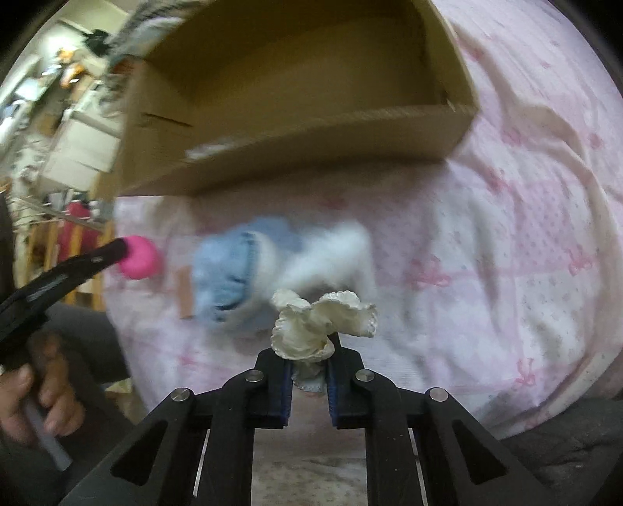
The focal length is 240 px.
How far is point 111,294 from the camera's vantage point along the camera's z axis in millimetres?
292

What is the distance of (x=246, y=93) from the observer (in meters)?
0.21

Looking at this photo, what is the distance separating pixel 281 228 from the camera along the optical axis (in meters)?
0.17

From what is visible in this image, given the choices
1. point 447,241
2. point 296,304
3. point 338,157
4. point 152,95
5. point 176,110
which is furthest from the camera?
point 176,110

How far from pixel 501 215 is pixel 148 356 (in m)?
0.35

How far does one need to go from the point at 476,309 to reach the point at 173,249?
28.5 centimetres

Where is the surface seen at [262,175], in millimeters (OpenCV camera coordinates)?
(-42, -84, 198)

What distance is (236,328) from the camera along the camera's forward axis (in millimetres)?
141

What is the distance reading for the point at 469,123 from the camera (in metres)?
0.08

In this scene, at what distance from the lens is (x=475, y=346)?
10.7cm

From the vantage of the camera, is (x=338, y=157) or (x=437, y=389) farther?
(x=338, y=157)

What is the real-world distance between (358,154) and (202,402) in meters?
0.16

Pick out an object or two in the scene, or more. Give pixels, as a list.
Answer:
- cream lace-frilled cloth [319,323]

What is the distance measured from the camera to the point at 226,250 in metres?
0.15

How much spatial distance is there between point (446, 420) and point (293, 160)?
6.62 inches

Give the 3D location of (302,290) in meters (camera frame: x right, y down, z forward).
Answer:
(-0.004, 0.010, 0.119)

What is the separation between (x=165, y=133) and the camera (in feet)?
0.69

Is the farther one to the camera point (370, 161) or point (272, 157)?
point (370, 161)
